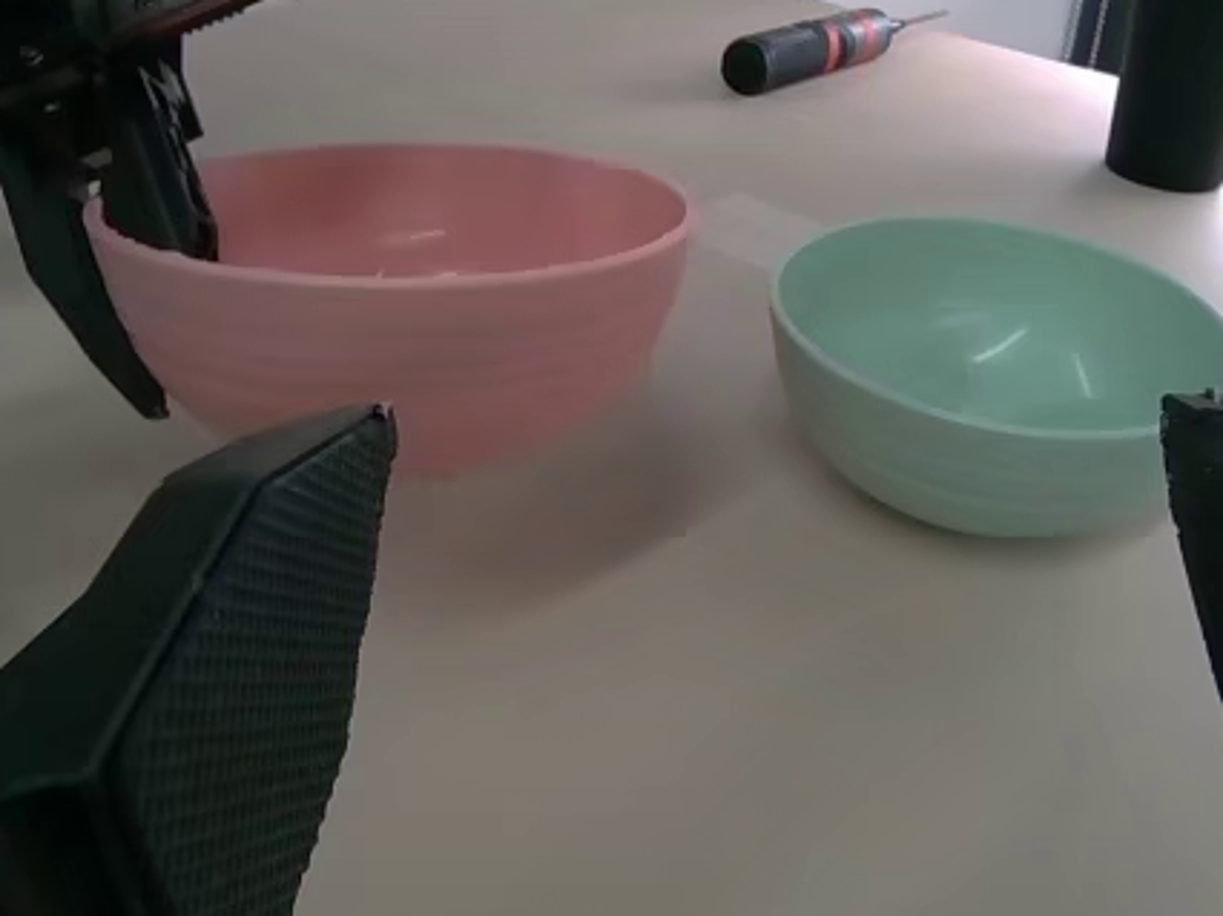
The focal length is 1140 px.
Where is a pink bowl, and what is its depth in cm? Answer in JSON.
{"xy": [478, 291], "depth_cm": 23.6}
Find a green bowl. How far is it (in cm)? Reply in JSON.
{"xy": [983, 371], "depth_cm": 37.3}
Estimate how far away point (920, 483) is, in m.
0.295
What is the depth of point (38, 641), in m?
0.064
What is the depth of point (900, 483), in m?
0.298
